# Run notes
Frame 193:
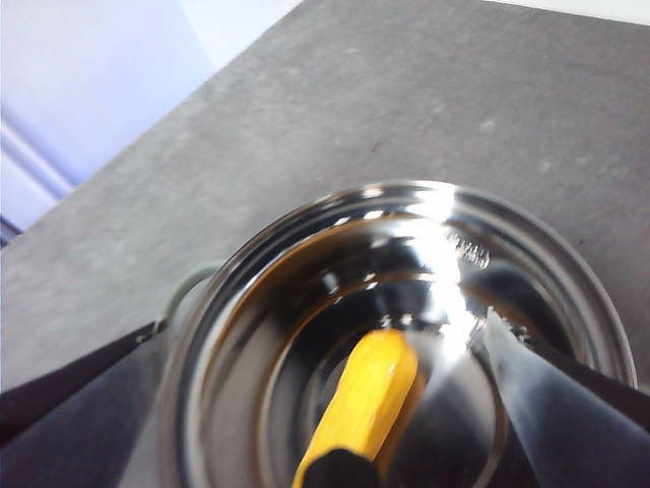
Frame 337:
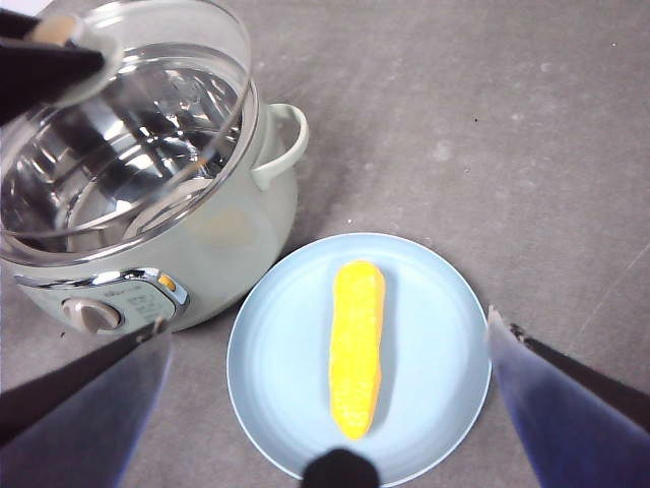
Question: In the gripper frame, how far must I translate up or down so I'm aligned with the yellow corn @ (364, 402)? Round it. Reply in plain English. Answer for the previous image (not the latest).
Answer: It's 11 centimetres down.

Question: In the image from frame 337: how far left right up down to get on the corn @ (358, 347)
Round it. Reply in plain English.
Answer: That's 2 centimetres to the right and 12 centimetres down.

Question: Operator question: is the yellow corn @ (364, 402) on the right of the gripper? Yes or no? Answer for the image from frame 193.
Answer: Yes.

